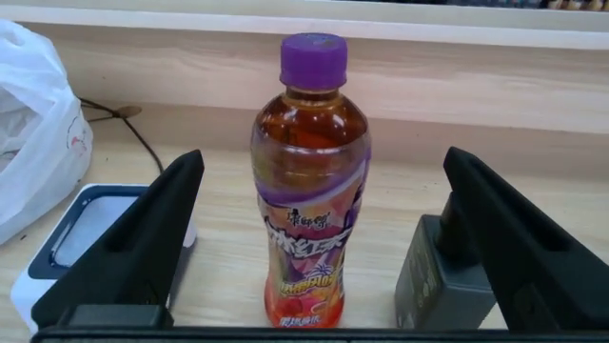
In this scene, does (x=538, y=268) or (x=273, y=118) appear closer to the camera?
(x=538, y=268)

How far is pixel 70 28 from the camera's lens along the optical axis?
1.690 ft

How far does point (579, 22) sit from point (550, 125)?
18.6 cm

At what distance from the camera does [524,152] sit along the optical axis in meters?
0.47

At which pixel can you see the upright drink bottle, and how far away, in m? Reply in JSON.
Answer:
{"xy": [308, 219], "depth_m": 0.155}

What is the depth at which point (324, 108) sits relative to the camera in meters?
0.13

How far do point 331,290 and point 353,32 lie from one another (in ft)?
0.94

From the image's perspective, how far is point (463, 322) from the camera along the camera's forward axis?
7.22 inches

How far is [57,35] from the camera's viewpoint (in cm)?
52.6

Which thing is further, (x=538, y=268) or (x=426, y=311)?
(x=426, y=311)

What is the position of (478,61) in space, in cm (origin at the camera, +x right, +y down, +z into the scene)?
(26.0, -16.0, 46.1)

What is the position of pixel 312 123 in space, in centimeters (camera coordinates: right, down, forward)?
(0.4, -1.9, 13.0)

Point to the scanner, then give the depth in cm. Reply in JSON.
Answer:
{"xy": [85, 224], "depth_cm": 26.4}

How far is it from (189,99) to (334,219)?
0.50m

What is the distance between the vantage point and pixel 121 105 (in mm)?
572

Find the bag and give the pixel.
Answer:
(34, 114)

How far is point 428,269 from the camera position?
19.4 cm

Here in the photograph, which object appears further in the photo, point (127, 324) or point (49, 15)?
point (49, 15)

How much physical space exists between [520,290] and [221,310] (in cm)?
25.3

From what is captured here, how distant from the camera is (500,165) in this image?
0.45 m
